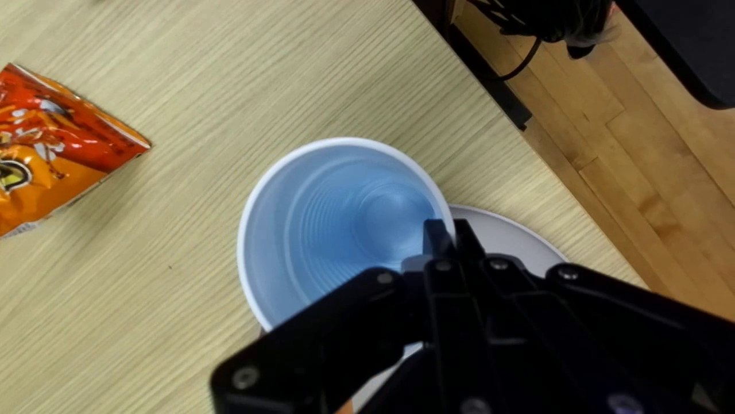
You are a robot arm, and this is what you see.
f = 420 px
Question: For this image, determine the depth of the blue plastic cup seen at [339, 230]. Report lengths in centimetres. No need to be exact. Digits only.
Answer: 26

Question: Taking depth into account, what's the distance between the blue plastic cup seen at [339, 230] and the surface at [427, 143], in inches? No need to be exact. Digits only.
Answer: 4

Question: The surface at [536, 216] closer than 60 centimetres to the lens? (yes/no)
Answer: yes

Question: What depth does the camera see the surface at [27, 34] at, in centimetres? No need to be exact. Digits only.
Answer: 32

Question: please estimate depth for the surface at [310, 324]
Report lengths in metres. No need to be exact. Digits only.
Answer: 0.10

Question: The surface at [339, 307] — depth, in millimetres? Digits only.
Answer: 108

